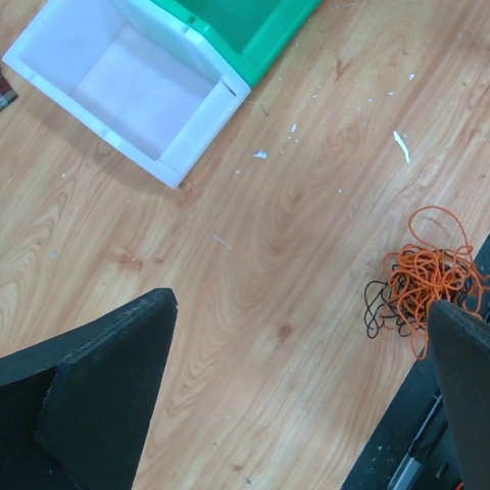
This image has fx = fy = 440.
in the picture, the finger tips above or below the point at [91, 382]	Above.
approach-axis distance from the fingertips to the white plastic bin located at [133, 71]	34.8cm.
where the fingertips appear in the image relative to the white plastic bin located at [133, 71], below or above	Below.
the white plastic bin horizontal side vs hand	Left.
